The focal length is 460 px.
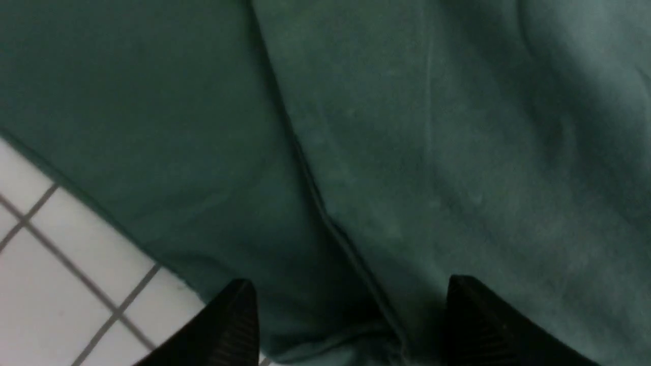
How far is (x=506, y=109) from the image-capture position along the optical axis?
0.509 feet

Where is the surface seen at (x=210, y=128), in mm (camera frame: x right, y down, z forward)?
(-44, -22, 163)

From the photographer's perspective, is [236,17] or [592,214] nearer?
[592,214]

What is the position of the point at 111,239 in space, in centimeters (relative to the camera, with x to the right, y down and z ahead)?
(-7.8, 1.7, 16.2)

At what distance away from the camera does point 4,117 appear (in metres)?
0.17

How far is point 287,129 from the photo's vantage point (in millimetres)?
160

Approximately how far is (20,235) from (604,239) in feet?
0.65

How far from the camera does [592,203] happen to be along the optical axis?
146mm

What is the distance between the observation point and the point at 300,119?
6.21 inches

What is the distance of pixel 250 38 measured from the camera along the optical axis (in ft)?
0.55

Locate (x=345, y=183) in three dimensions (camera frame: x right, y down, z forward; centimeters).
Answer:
(0.3, -0.3, 15.0)

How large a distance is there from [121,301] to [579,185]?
0.15 meters

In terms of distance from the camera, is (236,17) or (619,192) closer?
(619,192)

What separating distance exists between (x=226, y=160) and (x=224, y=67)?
0.04m

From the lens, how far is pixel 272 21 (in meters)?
0.17

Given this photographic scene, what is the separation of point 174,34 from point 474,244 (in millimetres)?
128

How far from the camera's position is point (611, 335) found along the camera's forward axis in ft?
0.46

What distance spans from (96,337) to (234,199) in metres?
0.07

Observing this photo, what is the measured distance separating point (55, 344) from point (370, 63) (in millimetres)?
144

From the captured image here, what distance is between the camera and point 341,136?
15.5 cm

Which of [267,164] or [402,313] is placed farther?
[267,164]
